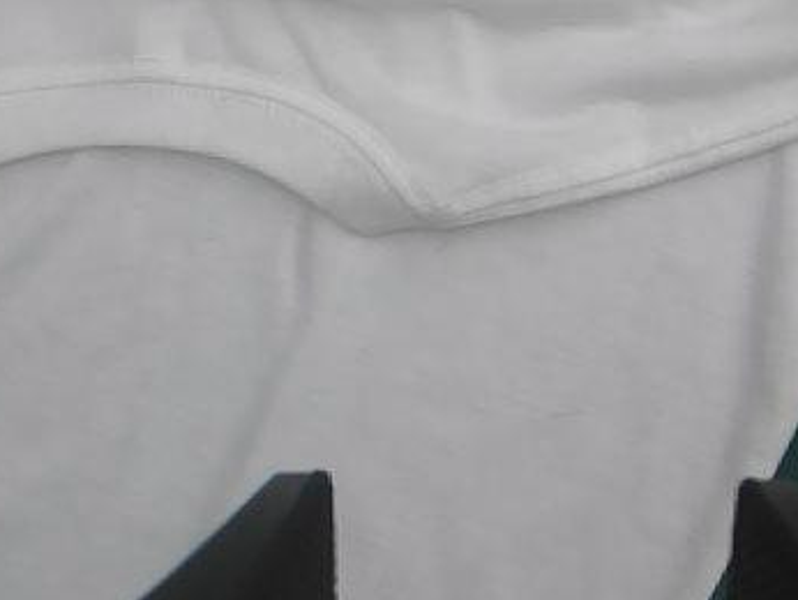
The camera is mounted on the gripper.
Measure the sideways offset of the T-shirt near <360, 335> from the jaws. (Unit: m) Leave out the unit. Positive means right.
-0.045
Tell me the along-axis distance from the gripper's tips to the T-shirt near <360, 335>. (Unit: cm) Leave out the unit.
18.3
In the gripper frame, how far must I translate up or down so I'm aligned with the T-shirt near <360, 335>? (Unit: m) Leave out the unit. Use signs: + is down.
0.058
